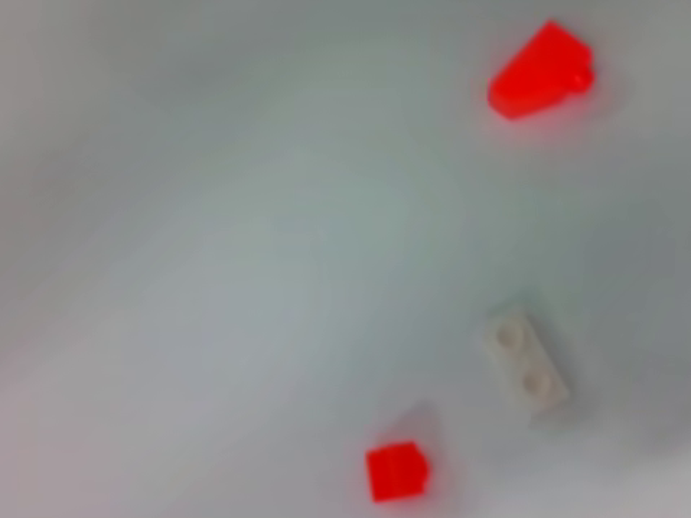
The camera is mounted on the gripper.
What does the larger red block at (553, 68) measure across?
Around 0.9 inches
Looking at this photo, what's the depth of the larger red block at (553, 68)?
Around 11.5 inches
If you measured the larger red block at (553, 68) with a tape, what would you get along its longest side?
Around 1.4 inches
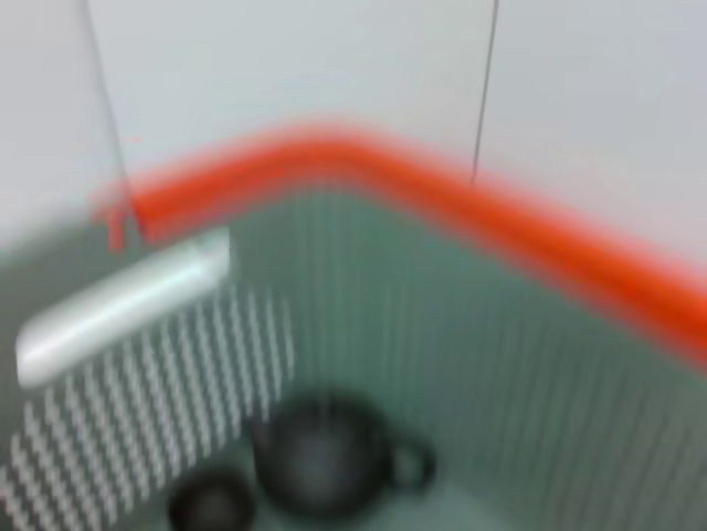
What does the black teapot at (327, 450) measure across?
Around 3.5 inches
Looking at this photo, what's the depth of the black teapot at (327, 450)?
Around 15.8 inches
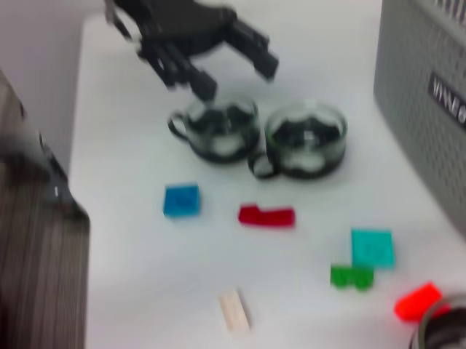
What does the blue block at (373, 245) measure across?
Around 1.2 inches
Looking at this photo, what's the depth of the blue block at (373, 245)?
Around 14.4 inches
